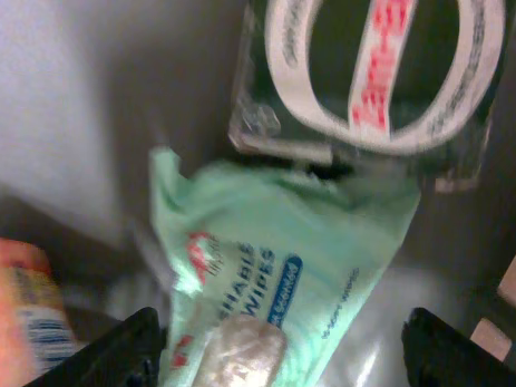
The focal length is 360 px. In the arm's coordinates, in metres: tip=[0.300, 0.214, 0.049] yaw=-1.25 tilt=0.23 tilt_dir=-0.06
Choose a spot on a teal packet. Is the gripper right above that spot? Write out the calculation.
Teal packet: pixel (282, 240)
Where the gripper would land: (274, 325)
Offset right in the image ≈ 0.002 m
Offset up in the image ≈ 0.022 m
Image right, in the arm's axes = (cos(yaw), sin(yaw)) = (cos(-1.25), sin(-1.25)) = (0.315, -0.949)
Image up, in the arm's axes = (-sin(yaw), cos(yaw)) = (0.949, 0.315)
Move = offset right * image right + offset up * image up = 0.002 * (0.315, -0.949) + 0.022 * (0.949, 0.315) = (0.022, 0.005) m
New position = tip + move = (0.300, 0.214) + (0.022, 0.005) = (0.322, 0.219) m
Distance to move = sqrt(0.022^2 + 0.005^2) = 0.023 m
Lined up (within 0.02 m)? 0.023 >= 0.02, so no
